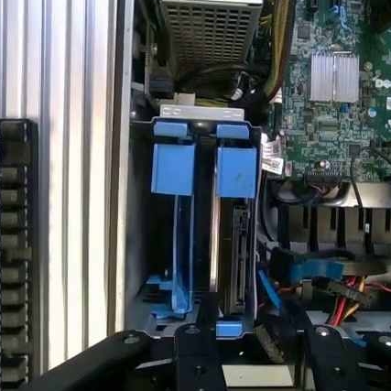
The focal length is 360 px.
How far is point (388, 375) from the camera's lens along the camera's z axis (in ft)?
0.303

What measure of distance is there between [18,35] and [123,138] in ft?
0.836

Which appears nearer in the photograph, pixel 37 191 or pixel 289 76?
pixel 289 76

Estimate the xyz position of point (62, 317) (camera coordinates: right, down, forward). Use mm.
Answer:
(-129, 119, 361)

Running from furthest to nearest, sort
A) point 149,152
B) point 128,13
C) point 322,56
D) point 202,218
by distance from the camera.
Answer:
1. point 322,56
2. point 202,218
3. point 149,152
4. point 128,13

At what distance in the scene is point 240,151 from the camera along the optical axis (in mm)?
190

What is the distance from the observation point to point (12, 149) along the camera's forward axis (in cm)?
32.9

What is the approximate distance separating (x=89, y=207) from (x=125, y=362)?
28.0cm

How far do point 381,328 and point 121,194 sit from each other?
0.205 m

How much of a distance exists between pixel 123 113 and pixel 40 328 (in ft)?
0.870

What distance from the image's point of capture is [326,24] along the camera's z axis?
323 mm

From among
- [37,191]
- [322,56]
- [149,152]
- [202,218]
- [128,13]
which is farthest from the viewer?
[37,191]

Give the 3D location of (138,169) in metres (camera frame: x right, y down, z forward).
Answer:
(-0.031, -0.014, 0.199)

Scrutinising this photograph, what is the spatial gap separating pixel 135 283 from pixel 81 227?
0.148 meters

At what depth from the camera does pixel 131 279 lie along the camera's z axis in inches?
8.50

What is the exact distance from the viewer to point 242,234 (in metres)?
0.198

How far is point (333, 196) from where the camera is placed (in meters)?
0.333

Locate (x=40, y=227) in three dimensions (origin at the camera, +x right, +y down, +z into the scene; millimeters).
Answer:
(-147, 31, 355)

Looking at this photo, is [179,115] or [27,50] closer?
[179,115]

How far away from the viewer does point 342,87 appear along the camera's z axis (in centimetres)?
31.7

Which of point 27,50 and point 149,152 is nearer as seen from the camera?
point 149,152

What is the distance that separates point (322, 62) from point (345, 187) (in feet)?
0.386

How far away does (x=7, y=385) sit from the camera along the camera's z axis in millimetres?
330
